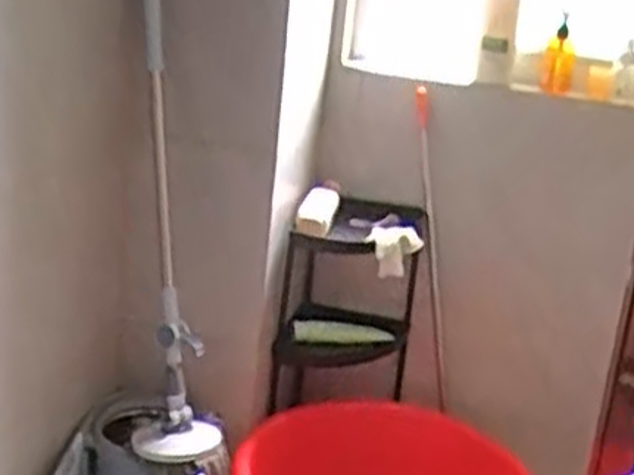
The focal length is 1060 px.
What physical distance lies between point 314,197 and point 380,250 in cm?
14.6

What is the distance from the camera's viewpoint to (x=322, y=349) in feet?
6.710

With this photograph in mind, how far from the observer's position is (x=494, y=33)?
1709 mm

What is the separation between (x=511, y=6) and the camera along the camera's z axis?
1694mm

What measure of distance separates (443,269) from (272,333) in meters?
0.349

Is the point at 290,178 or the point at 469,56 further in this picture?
the point at 469,56

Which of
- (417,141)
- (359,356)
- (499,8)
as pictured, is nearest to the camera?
(499,8)

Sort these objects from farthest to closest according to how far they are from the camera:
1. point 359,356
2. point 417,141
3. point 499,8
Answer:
1. point 359,356
2. point 417,141
3. point 499,8

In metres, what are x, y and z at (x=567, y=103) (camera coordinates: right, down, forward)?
(0.428, -0.229, 1.813)

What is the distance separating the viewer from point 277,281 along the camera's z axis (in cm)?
188.9

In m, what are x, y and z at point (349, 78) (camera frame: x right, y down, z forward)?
(0.056, -0.273, 1.820)

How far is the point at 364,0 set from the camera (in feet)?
5.885

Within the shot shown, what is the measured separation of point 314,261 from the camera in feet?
6.160

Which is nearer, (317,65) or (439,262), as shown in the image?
(317,65)

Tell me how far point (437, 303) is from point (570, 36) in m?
0.593

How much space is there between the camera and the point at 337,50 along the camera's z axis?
5.812 ft

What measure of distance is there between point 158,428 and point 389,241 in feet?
1.625

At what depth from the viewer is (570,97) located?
180.5cm

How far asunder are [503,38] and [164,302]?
28.21 inches

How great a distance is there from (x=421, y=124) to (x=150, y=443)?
2.292 ft

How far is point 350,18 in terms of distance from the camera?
69.37 inches

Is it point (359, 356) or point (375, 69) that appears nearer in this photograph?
point (375, 69)

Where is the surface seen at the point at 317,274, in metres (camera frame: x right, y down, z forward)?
(0.000, 0.065, 1.894)
